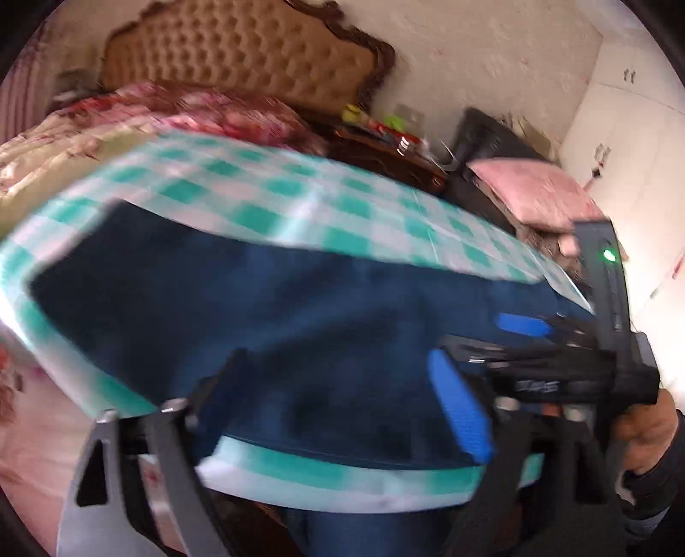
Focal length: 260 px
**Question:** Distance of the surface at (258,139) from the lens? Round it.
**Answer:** Approx. 0.81 meters.

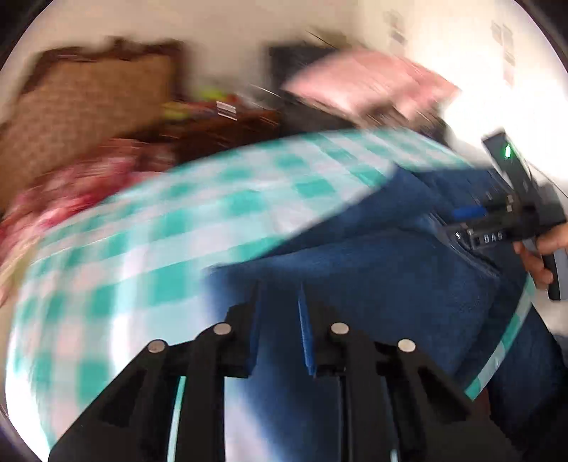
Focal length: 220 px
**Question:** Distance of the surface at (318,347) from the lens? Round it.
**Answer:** Approx. 0.07 meters.

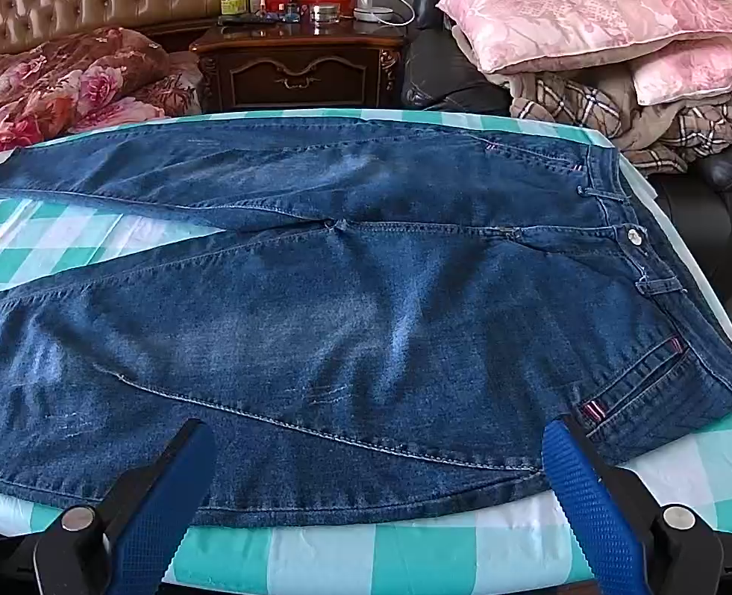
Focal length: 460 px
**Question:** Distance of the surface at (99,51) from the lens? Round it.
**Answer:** Approx. 1.08 meters.

